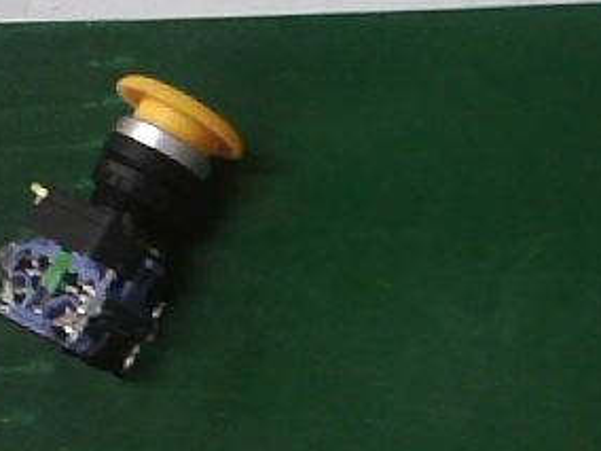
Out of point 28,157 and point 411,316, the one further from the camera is point 28,157.
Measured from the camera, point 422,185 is 29.8 centimetres away.
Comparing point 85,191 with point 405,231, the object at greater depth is point 85,191.
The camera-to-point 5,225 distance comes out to 34.2 centimetres.
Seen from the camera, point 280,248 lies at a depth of 30.4 centimetres.
